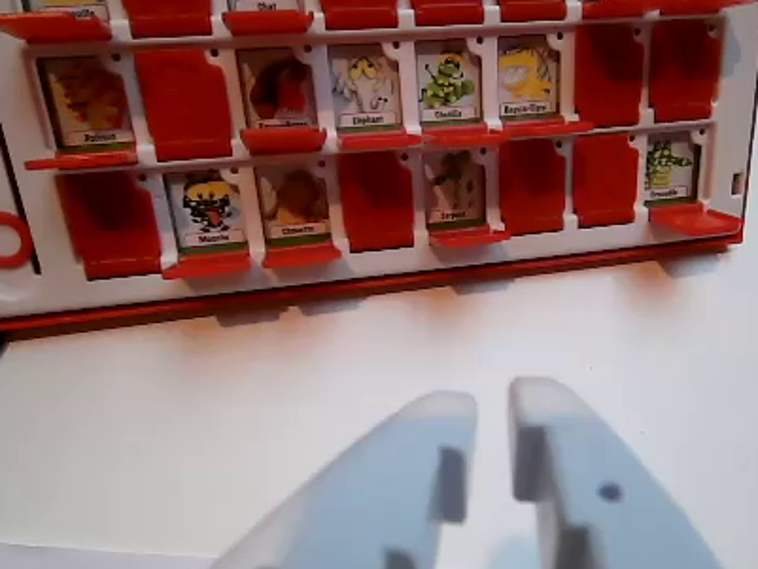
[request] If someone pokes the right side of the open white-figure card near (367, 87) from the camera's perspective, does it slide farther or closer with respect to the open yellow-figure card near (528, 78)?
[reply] Farther
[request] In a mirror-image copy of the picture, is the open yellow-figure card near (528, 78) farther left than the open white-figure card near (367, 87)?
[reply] Yes
